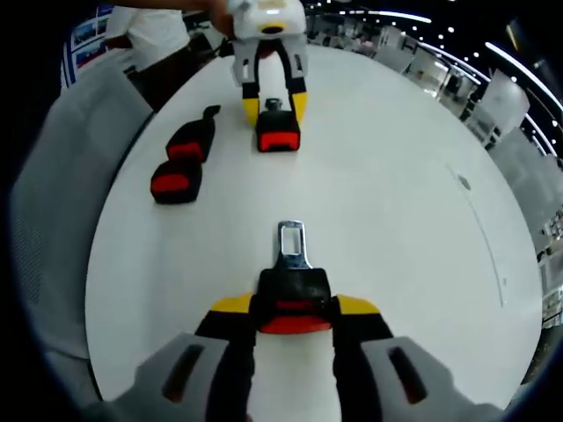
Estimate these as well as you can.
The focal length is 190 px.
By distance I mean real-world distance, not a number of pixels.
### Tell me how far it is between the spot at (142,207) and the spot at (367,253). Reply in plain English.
Straight-line distance, the spot at (142,207) to the spot at (367,253): 24.2 cm.

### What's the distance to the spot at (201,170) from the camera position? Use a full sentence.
The range from the camera to the spot at (201,170) is 17.2 cm.

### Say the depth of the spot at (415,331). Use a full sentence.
The camera is separated from the spot at (415,331) by 11.7 cm.

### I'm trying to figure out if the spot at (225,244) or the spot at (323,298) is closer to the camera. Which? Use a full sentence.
Checking the spot at (225,244) against the spot at (323,298), the one with less depth is the spot at (323,298).

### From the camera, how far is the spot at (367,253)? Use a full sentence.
The distance from the camera to the spot at (367,253) is 15.7 cm.

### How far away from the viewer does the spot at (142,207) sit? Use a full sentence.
Along the camera's viewing axis, the spot at (142,207) is 16.2 cm out.

